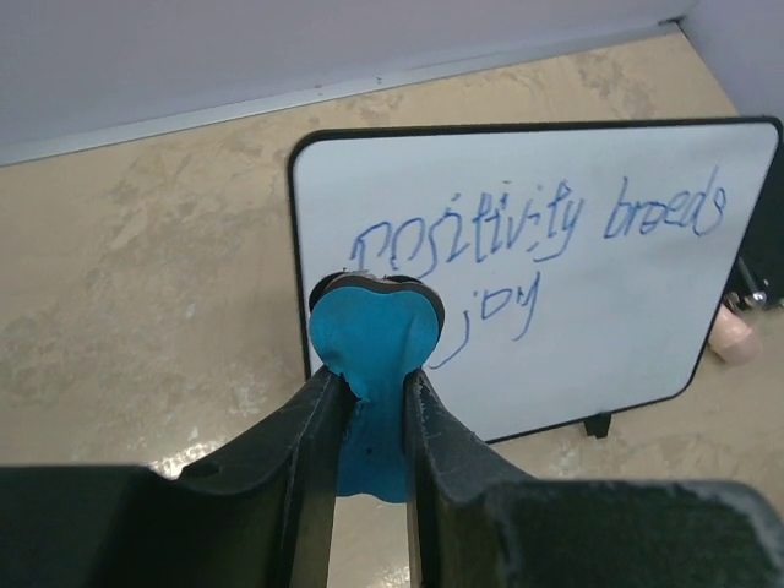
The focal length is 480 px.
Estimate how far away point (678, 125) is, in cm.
36.7
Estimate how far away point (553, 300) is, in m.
0.41
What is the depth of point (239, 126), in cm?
54.8
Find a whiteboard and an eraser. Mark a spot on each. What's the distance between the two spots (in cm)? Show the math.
Whiteboard: at (600, 319), depth ≈ 43.6 cm
Eraser: at (374, 343), depth ≈ 12.9 cm
Gap across the image ≈ 19.1 cm
Depth gap = 43.6 - 12.9 = 30.7 cm
Total distance = sqrt(gap across the image^2 + depth gap^2) = sqrt(19.1^2 + 30.7^2) = 36.2 cm
